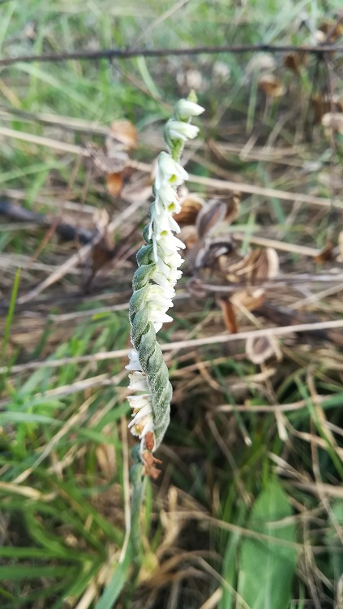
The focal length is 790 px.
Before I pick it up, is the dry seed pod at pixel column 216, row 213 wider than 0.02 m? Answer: No.
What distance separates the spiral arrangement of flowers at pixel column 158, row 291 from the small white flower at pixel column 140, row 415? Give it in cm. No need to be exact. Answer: 3
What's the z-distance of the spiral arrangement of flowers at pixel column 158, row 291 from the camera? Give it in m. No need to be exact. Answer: 0.15
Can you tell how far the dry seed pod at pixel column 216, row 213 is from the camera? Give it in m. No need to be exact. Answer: 0.24
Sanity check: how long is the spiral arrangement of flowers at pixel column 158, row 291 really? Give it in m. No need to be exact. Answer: 0.07
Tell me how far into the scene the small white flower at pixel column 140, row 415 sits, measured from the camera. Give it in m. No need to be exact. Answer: 0.17
